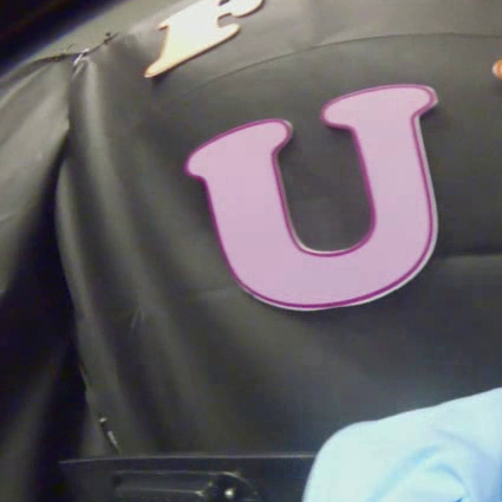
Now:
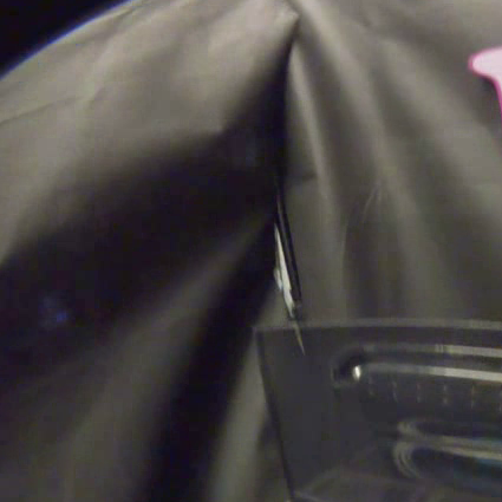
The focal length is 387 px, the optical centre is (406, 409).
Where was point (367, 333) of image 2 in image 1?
[114, 463]
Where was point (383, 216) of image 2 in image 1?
[145, 335]
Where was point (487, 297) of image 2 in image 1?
[236, 387]
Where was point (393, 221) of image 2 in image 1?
[153, 338]
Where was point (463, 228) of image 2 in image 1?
[204, 334]
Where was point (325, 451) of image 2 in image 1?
out of view
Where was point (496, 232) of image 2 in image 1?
[228, 332]
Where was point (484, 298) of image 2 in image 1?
[235, 388]
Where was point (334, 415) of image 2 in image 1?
out of view
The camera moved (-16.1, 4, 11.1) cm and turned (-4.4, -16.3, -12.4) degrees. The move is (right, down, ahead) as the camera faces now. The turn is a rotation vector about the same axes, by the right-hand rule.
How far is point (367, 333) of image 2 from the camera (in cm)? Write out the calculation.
In image 1: (114, 463)
Lens distortion: too large to triangulate
Depth by eye ≈ 24.6 cm
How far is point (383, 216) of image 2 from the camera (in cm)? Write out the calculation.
In image 1: (145, 335)
Lens distortion: too large to triangulate
Depth by eye ≈ 39.1 cm
